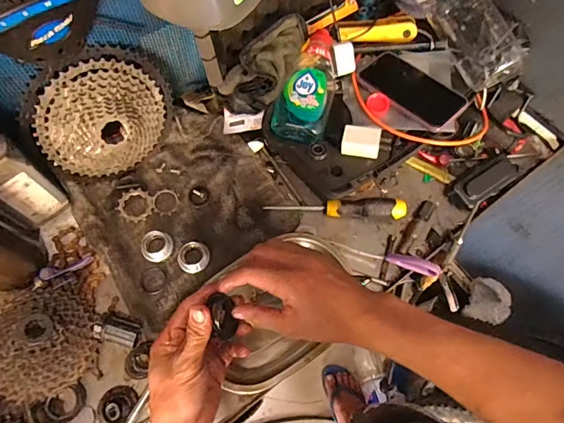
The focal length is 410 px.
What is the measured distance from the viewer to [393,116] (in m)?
0.588

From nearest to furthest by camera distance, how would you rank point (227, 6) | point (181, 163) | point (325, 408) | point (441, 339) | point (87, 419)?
1. point (227, 6)
2. point (441, 339)
3. point (87, 419)
4. point (181, 163)
5. point (325, 408)

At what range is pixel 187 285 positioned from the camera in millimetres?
564

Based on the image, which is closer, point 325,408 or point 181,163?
point 181,163

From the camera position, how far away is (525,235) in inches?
33.33

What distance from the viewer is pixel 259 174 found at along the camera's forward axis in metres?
0.627

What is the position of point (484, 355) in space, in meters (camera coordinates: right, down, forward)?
(0.176, 0.125, 0.359)

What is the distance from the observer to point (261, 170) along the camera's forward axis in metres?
0.629

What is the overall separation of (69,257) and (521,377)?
548 mm

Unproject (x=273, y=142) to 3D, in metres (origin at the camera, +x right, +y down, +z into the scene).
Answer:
(-0.012, -0.099, 0.591)

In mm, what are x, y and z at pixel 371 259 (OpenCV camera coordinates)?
(127, 69, 585)

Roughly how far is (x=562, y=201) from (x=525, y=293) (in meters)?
0.320

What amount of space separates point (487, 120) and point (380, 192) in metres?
0.198

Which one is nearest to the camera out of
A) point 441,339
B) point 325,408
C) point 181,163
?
point 441,339

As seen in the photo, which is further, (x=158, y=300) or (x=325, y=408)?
(x=325, y=408)

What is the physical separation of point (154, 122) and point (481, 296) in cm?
90.4

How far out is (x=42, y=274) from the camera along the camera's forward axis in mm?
538

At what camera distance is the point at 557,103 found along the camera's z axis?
2.077 feet

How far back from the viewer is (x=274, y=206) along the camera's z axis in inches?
23.95

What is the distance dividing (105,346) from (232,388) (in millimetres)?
174

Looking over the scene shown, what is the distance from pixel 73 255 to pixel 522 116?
72.2 cm

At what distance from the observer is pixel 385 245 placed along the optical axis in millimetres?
598
